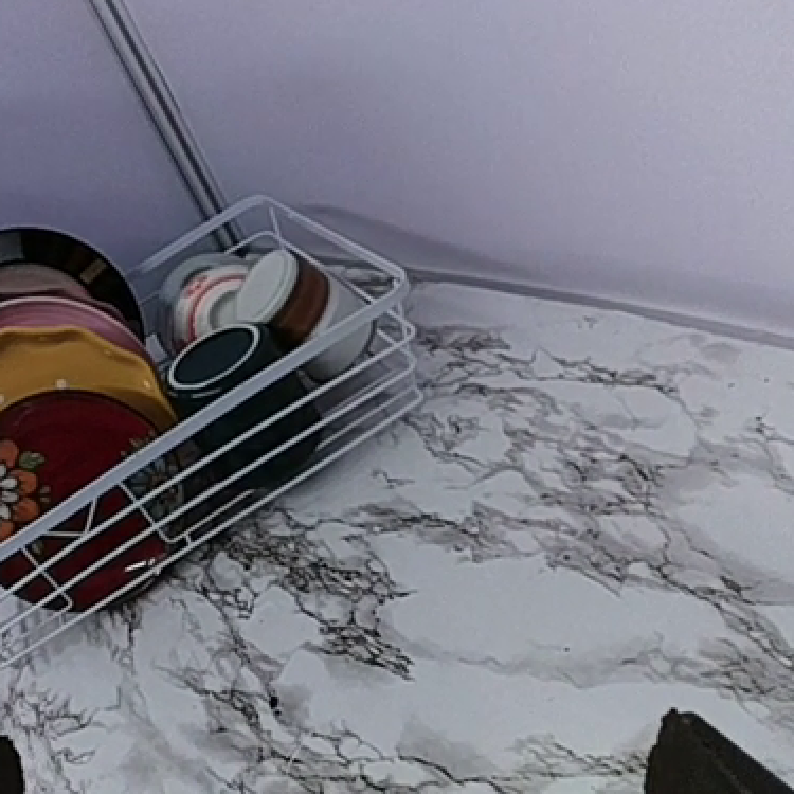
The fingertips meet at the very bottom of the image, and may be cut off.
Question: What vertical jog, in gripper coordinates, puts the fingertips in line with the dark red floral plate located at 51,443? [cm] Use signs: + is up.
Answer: -14

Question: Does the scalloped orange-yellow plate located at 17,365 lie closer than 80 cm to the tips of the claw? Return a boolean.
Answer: True

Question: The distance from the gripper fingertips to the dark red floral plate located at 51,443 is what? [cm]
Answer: 42

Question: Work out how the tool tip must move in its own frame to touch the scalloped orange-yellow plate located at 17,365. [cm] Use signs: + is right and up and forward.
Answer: (-21, -9, 37)

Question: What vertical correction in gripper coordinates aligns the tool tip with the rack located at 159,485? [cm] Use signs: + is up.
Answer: -16

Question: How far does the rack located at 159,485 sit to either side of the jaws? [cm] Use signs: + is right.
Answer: -11

